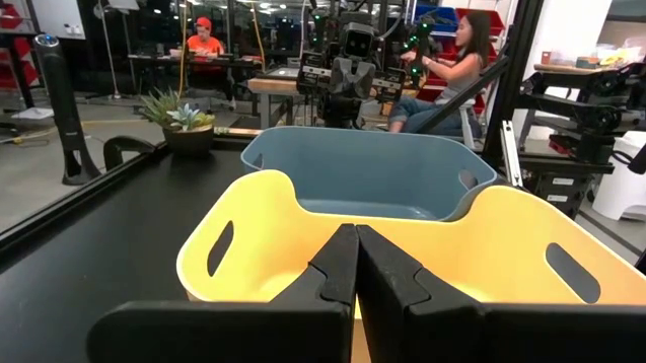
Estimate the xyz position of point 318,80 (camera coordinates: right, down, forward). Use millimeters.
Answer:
(-7, -170, 554)

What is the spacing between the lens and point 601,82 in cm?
59.7

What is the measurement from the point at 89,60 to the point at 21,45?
544 millimetres

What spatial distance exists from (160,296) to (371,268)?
294 mm

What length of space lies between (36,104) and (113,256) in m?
3.858

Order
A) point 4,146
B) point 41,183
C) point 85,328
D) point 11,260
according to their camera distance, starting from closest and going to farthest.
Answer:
point 85,328 < point 11,260 < point 41,183 < point 4,146

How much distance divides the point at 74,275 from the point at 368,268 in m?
0.364

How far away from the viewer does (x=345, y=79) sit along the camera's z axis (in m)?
0.519

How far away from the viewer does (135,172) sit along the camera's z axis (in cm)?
54.6

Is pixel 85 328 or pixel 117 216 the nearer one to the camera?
pixel 85 328

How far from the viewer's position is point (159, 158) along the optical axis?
1.998ft

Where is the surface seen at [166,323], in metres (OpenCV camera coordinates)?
(-0.017, 0.015, 0.035)

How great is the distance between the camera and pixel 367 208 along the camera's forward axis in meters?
0.479

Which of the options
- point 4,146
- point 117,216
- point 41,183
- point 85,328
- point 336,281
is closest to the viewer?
point 336,281

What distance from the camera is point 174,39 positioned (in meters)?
3.432

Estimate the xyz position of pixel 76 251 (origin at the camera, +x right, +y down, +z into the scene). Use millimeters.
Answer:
(-271, 77, 358)

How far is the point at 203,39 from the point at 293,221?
335.4cm

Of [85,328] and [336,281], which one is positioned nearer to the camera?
[336,281]

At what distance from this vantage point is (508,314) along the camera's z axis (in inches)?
1.36

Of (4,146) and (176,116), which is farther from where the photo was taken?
(4,146)

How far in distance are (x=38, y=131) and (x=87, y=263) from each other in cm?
336.5

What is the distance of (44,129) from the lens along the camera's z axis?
2.881 meters

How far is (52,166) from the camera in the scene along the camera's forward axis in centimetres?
223.0
